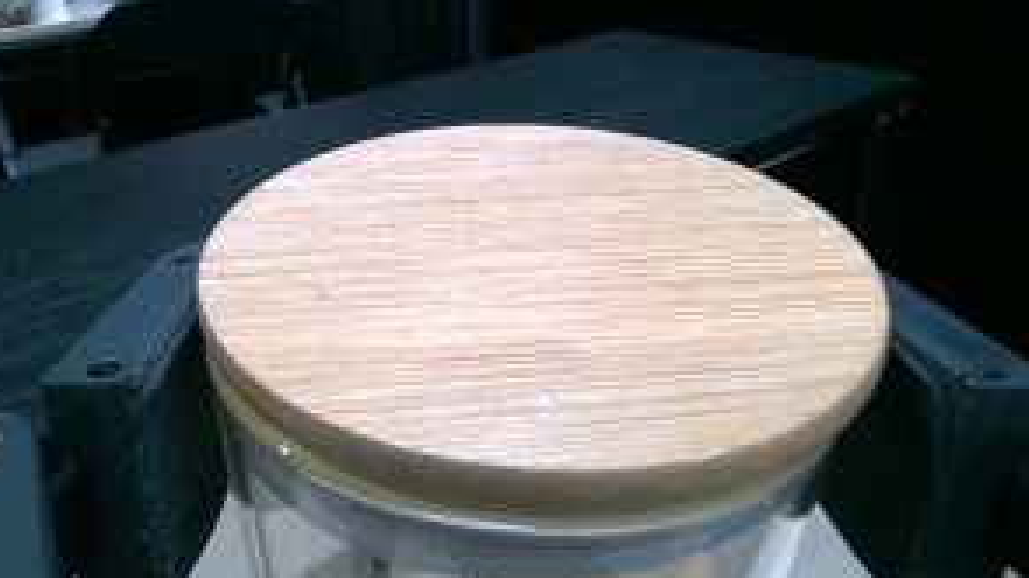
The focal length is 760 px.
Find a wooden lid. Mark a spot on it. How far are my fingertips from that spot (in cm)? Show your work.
Where the fingertips would meet: at (501, 299), depth ≈ 11.4 cm
Wooden lid: at (544, 317), depth ≈ 6.2 cm
Forward = object depth − fingertip depth = 6.2 − 11.4 = -5.2 cm
Right of the fingertips ≈ -0.1 cm
Down from the fingertips ≈ -0.2 cm
Total distance = √(forward² + right² + down²) = √((-5.2)² + (-0.1)² + (-0.2)²) = 5.2 cm
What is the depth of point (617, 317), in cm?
6.2
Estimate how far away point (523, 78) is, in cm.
44.0
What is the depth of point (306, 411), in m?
0.053
